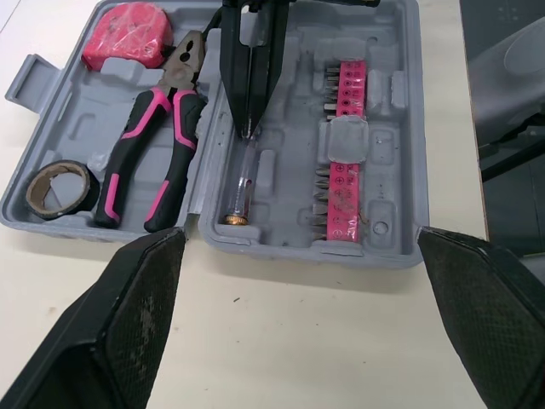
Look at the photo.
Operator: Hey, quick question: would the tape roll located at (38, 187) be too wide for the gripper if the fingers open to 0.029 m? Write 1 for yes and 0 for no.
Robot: 1
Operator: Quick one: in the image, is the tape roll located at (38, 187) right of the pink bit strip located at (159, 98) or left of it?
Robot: Left
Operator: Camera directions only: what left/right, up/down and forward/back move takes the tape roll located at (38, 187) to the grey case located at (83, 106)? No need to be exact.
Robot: 0.01 m right, 0.06 m up, 0.03 m forward
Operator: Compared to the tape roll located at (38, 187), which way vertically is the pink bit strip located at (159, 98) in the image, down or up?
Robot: Up
